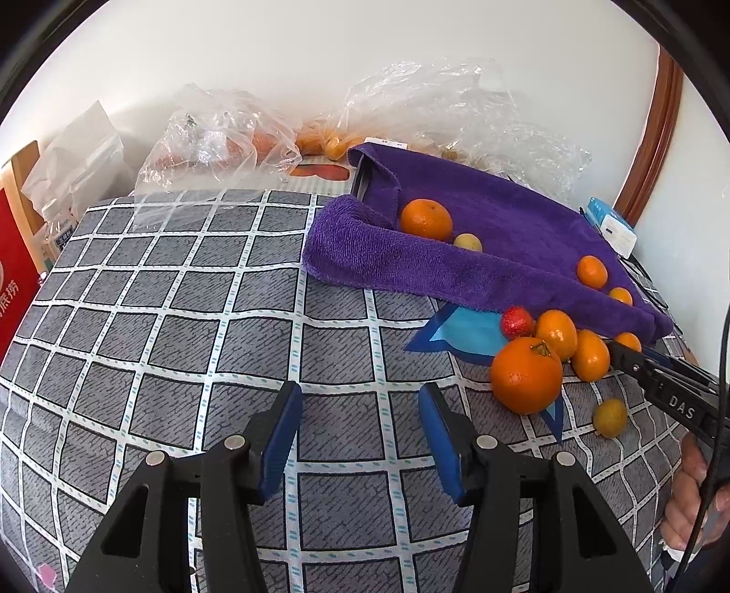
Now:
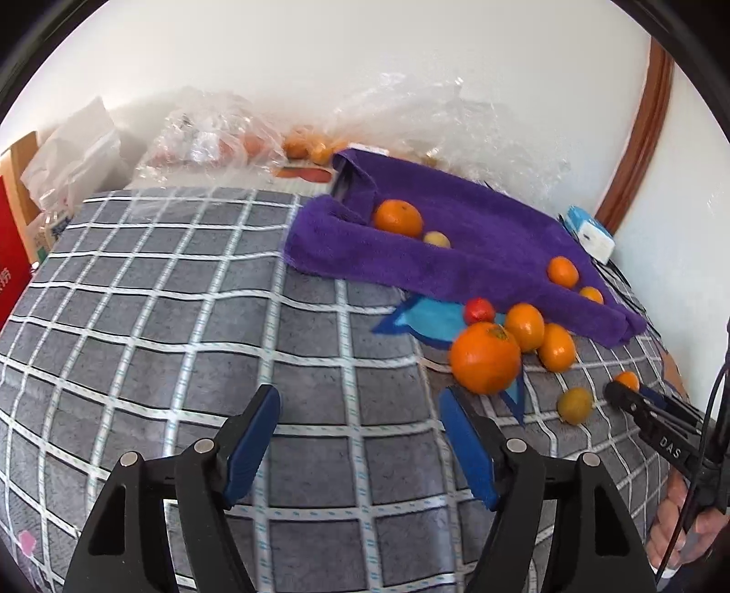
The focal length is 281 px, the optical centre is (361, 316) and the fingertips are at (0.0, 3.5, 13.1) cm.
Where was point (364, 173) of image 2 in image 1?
[384, 168]
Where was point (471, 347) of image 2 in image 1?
[512, 364]
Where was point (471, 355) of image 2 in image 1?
[513, 372]
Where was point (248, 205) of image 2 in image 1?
[262, 207]
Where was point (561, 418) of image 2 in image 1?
[596, 432]
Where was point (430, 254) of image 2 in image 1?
[462, 259]
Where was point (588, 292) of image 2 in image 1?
[618, 293]
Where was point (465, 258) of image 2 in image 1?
[500, 263]
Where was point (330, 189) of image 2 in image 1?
[350, 187]
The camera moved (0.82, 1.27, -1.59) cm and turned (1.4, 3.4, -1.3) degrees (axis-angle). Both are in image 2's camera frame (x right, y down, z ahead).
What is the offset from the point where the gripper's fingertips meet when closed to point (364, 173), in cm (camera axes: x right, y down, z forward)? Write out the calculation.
Match in image 1: (384, 168)
Lens distortion: too large to triangulate
Depth by eye ≈ 26.9 cm
Right of the camera ≈ 0.3 cm
Down from the camera ≈ -15.2 cm
From the fingertips = (right, down, depth) − fingertips = (0.3, -15.2, 26.9) − (0.0, 3.5, 13.1) = (0.3, -18.7, 13.8) cm
Between the fingers? no
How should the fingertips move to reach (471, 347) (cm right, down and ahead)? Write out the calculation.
Match in image 1: (512, 364)
Lens distortion: too large to triangulate
Depth by eye ≈ 14.0 cm
Right of the camera ≈ 5.8 cm
Down from the camera ≈ 1.6 cm
From the fingertips = (right, down, depth) − fingertips = (5.8, 1.6, 14.0) − (0.0, 3.5, 13.1) = (5.8, -1.9, 0.9) cm
Between the fingers? no
